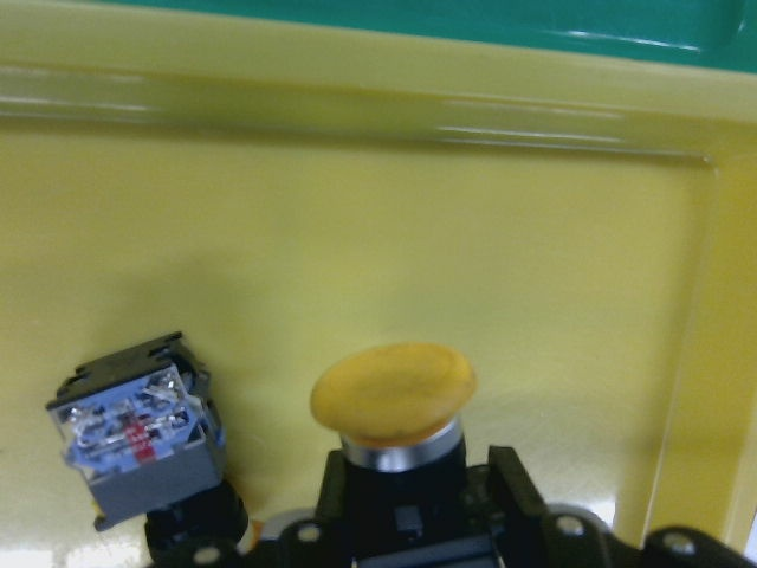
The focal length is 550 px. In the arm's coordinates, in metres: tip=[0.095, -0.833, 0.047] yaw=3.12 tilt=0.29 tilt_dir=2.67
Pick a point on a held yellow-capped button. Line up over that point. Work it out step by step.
Held yellow-capped button: pixel (395, 397)
Going straight down, the gripper lands at: (387, 426)
Gap right in the picture: about -0.009 m
Gap up in the picture: about 0.031 m
Picture right, in the arm's axes = (cos(yaw), sin(yaw)) = (cos(3.12), sin(3.12)) = (-1.000, 0.022)
Picture up, in the arm's axes = (-sin(yaw), cos(yaw)) = (-0.022, -1.000)
Move = gap right * picture right + gap up * picture up = -0.009 * (-1.000, 0.022) + 0.031 * (-0.022, -1.000) = (0.008, -0.031) m
New position = tip + move = (0.095, -0.833) + (0.008, -0.031) = (0.103, -0.864) m
Distance to move = sqrt(0.008^2 + (-0.031)^2) = 0.032 m
Lined up before moving (within 0.02 m)? 0.032 >= 0.02, so no
